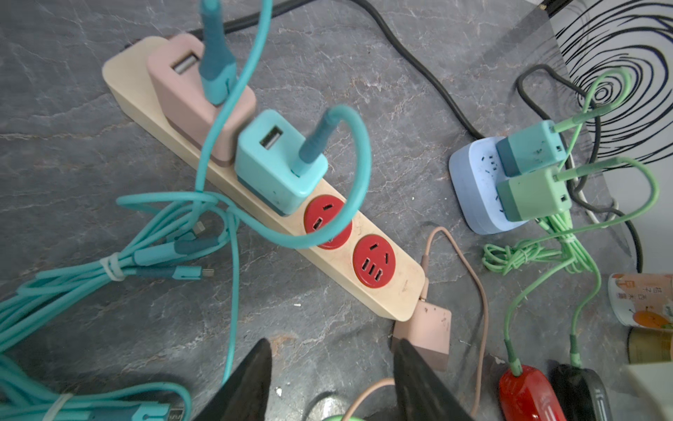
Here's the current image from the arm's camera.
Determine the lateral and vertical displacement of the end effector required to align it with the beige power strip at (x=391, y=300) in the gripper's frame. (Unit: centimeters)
The alignment correction needed for the beige power strip at (x=391, y=300) in the tool frame is 4.3 cm to the right and 4.7 cm down.
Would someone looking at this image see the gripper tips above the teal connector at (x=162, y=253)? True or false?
False.
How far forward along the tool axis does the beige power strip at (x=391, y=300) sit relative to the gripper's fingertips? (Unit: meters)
Moving straight along its axis, the tool tip reaches the level of the beige power strip at (x=391, y=300) after 0.067 m.
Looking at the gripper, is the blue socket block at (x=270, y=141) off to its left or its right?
To reach the blue socket block at (x=270, y=141), the hand has to go left.
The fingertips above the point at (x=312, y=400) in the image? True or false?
True.
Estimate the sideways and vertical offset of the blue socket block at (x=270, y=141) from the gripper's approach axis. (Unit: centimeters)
To line the gripper up with the blue socket block at (x=270, y=141) in its own frame, it should move 3.0 cm to the left and 6.6 cm up.
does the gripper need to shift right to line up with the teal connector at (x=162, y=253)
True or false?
false
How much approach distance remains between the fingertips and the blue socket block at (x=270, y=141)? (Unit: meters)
Along where the gripper points, the separation between its tips and the blue socket block at (x=270, y=141) is 0.050 m.
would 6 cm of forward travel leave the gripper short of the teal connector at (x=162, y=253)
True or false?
false
